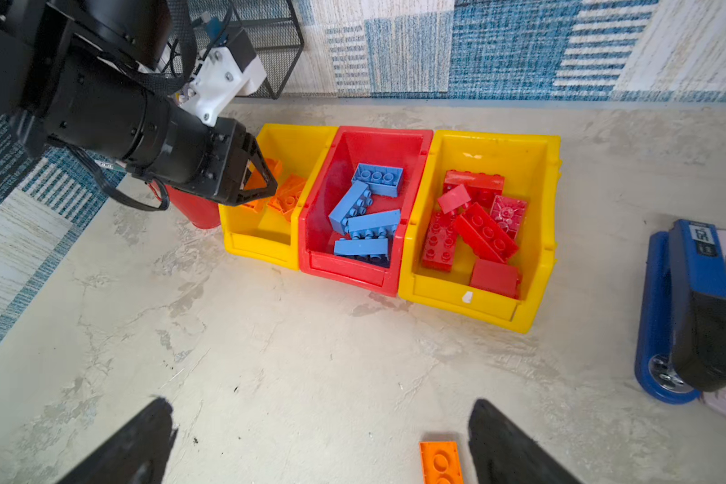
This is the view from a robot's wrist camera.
**Question:** In order to align with the red plastic bin at (362, 145), should the arm translate left or right? Reply in plain English.
**Answer:** That's right.

**Question:** vertical offset, wrist-cam image, gripper line to the red plastic bin at (362, 145)
Give it in centimetres. Reply in plain English.
**Answer:** Nudge it 2.4 centimetres up.

**Question:** lateral/vertical alignment correction for the orange studded plastic brick at (440, 458)
Give it in centimetres. Reply in plain English.
**Answer:** 10.7 centimetres to the right and 18.4 centimetres down in the tool frame.

**Question:** what's the forward distance to the red plastic bin at (362, 145) from the fingertips along the gripper's pointing direction
Give it in centimetres. Reply in plain English.
**Answer:** 35.1 centimetres more.

